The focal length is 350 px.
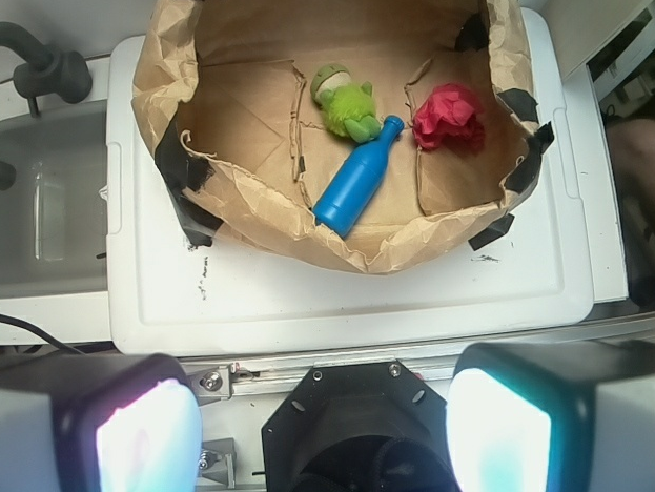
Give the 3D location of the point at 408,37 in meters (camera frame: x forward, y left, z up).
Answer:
(0.308, -0.073, 0.187)

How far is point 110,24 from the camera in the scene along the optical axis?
0.964 feet

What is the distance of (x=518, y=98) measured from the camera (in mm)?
183

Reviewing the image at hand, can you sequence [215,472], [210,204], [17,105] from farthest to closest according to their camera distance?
[17,105], [215,472], [210,204]

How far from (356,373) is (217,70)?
0.286 metres

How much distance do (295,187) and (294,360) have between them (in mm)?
143

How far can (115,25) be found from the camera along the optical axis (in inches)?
11.64

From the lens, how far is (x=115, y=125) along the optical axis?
0.994ft

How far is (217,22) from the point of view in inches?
10.51

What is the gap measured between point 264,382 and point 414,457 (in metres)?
0.135

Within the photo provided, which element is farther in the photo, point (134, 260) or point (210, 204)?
point (134, 260)

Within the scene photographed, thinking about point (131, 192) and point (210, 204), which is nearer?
point (210, 204)

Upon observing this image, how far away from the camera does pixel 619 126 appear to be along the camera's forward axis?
0.480 m

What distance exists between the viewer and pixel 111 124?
11.93 inches

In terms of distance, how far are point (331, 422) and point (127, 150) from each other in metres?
0.283

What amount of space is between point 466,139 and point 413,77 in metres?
0.073

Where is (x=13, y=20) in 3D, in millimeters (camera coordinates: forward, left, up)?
(260, 280, 204)

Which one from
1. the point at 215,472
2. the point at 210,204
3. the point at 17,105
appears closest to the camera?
the point at 210,204

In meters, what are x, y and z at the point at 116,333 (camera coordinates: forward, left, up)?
(0.281, 0.181, -0.075)

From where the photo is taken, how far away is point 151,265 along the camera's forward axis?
0.290m

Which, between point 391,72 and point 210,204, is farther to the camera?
point 391,72

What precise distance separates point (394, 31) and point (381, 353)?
0.916 feet

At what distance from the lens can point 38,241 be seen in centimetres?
32.0
